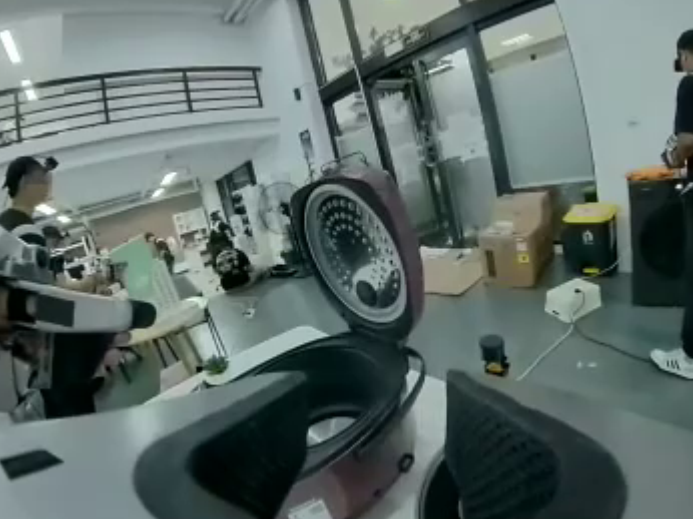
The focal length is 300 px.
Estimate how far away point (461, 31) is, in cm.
289.1
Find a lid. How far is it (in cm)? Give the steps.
Location: (351, 223)
Edge pixels: (330, 177), (402, 340)
Size in pixels = √((402 − 330)² + (340 − 177)²) = 178 px
Real size ≈ 25.6 cm
Depth = focal length × real size ÷ size in pixels = 300 × 25.6 ÷ 178 = 43.1 cm
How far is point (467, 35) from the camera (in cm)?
284.9
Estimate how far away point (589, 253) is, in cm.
214.1
